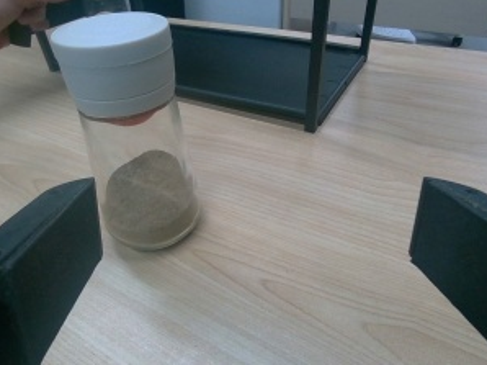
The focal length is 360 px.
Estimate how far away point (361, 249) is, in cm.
26.8
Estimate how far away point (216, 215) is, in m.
0.301
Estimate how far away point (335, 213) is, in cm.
30.0
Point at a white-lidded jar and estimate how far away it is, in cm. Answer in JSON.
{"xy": [111, 46], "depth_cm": 17.9}
